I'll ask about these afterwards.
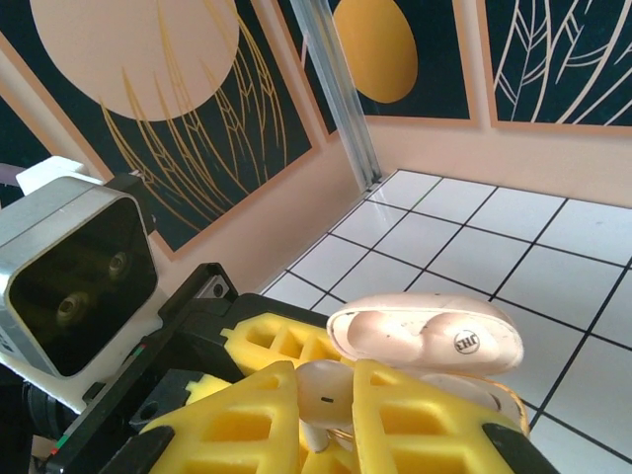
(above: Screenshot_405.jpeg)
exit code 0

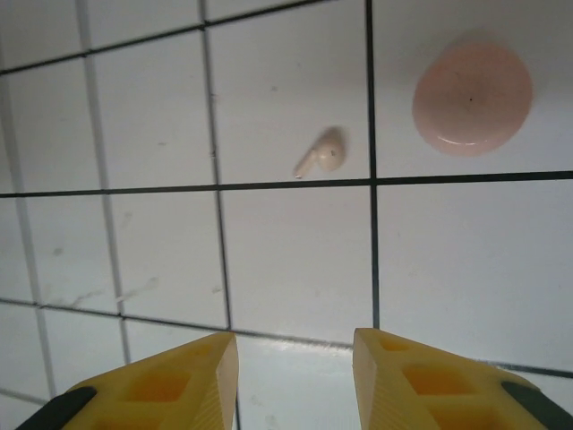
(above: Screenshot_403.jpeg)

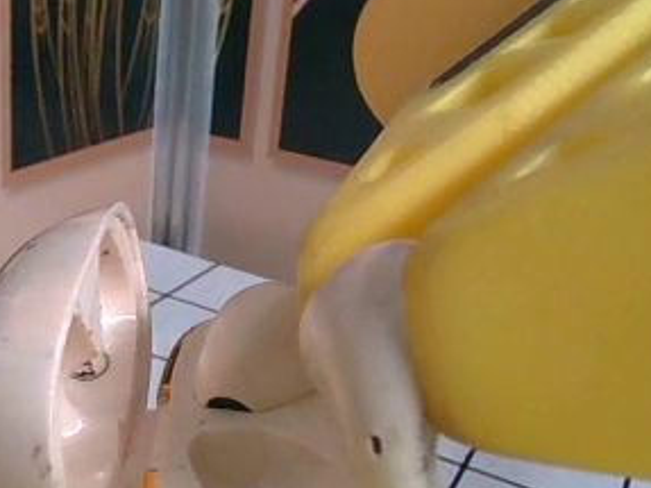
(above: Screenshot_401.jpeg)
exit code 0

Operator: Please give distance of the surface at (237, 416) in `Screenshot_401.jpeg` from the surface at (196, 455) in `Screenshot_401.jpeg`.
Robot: about 0.006m
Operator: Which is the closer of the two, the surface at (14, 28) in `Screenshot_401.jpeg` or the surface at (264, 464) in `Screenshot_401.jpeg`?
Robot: the surface at (264, 464) in `Screenshot_401.jpeg`
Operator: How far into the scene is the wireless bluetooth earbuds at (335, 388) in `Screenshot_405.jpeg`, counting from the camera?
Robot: about 0.089m
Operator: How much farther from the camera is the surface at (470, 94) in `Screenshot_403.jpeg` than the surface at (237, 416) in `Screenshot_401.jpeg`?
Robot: 0.066m
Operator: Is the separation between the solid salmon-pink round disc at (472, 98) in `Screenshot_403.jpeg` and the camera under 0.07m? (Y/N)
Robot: N
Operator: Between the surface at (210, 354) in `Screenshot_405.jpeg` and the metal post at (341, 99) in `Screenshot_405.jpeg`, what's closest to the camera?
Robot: the surface at (210, 354) in `Screenshot_405.jpeg`
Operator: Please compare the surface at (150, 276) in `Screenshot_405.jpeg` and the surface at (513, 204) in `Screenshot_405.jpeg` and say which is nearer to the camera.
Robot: the surface at (150, 276) in `Screenshot_405.jpeg`
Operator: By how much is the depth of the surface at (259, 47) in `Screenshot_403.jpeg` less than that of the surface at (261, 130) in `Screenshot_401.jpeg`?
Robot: 0.686m
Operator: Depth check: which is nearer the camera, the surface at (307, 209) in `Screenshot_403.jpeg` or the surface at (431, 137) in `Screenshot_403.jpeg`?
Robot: the surface at (431, 137) in `Screenshot_403.jpeg`
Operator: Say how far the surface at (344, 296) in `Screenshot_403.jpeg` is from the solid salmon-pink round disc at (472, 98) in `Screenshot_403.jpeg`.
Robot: about 0.125m
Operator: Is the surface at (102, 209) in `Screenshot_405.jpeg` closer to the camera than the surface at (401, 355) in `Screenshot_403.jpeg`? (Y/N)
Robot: N
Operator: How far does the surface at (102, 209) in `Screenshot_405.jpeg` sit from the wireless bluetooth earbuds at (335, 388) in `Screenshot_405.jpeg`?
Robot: about 0.083m
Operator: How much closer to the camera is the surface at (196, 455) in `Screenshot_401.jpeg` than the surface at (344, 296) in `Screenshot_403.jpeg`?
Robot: 0.125m
